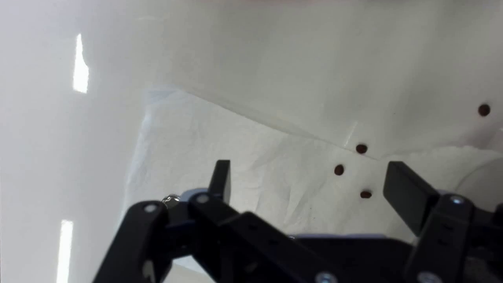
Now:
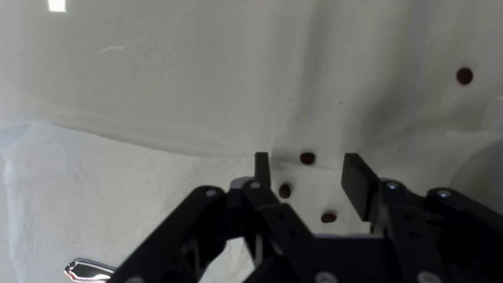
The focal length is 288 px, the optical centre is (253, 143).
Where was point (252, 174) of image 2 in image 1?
[319, 154]
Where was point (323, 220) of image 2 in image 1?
[361, 195]
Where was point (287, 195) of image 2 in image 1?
[340, 173]
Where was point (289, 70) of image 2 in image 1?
[364, 84]
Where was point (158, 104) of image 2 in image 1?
[267, 92]
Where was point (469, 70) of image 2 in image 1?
[488, 106]
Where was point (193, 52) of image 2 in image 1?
[302, 60]
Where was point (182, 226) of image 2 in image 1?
on the gripper
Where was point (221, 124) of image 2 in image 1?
[307, 113]
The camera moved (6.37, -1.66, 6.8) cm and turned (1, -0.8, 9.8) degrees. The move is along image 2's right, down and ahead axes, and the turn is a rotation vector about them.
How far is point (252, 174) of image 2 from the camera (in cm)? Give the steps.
In image 1: (319, 154)
Lens distortion: small
Corrected for the turn = (319, 154) rotated by (-1, 0.8, -9.8) degrees = (325, 147)
Parallax in x = 325 - 252 = 73 px
Pixels from centre = 325 - 253 = 72 px
Depth = (focal length * move right - pixels from centre * move ahead) / parallax = (288 * 6.37 - 72 * 6.8) / 73 = (1834.56 - 489.6) / 73 = 1344.96 / 73 = 18.4 cm
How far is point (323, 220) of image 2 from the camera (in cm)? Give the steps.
In image 1: (361, 195)
Lens distortion: small
Corrected for the turn = (361, 195) rotated by (-1, 0.8, -9.8) degrees = (374, 181)
Parallax in x = 374 - 323 = 51 px
Pixels from centre = 374 - 253 = 121 px
Depth = (focal length * move right - pixels from centre * move ahead) / parallax = (288 * 6.37 - 121 * 6.8) / 51 = (1834.56 - 822.8) / 51 = 1011.76 / 51 = 19.8 cm
